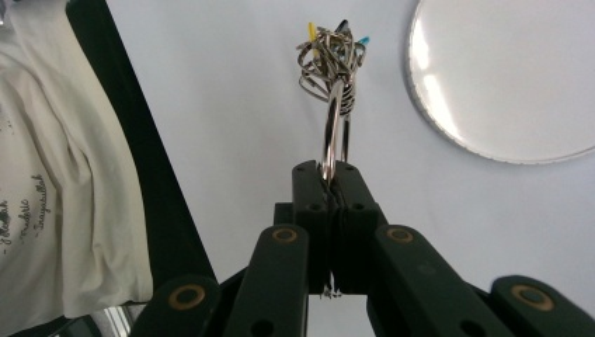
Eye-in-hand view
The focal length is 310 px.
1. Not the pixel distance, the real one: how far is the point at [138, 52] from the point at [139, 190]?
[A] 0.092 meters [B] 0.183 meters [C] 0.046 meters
[B] 0.183 meters
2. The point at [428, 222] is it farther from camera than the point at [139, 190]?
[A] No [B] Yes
[A] No
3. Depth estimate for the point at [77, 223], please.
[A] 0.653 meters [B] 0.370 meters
[B] 0.370 meters
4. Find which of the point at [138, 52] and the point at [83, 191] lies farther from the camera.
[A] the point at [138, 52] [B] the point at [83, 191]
[B] the point at [83, 191]
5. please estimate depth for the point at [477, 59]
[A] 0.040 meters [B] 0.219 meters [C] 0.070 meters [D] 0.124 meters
[B] 0.219 meters
